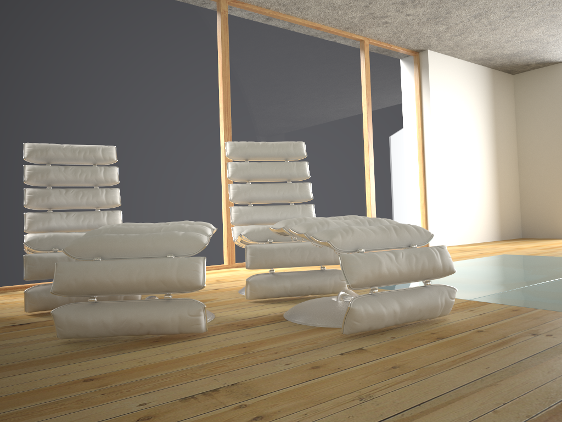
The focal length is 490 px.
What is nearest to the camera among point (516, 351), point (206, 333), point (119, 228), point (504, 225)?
point (516, 351)

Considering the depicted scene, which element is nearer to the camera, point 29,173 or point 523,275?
point 29,173

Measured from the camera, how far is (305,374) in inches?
53.7

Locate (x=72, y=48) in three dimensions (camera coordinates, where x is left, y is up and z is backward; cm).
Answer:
(155, 109, -360)

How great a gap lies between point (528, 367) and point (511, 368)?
5cm

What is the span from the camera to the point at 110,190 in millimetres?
3181

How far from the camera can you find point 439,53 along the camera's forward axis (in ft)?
20.3

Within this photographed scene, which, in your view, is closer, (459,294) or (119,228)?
(119,228)

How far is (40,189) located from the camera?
301cm

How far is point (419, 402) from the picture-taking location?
114 cm

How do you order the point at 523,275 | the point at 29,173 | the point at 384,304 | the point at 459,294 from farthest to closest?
the point at 523,275, the point at 29,173, the point at 459,294, the point at 384,304

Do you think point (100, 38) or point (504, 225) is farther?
point (504, 225)

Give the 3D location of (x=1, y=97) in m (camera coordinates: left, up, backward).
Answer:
(1.90, 0.67, -3.31)

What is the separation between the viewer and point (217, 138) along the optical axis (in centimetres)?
432

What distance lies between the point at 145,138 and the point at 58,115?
0.66 meters

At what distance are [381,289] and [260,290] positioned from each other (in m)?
0.76

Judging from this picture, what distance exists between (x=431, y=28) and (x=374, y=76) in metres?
0.78

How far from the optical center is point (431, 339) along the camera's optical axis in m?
1.68

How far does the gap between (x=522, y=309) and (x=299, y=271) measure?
1.07 meters

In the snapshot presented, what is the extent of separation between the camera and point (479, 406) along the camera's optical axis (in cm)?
110

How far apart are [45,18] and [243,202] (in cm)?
198

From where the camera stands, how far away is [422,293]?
1.90 meters

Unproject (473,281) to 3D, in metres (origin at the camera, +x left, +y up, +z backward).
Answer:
(-1.20, -0.53, -3.04)
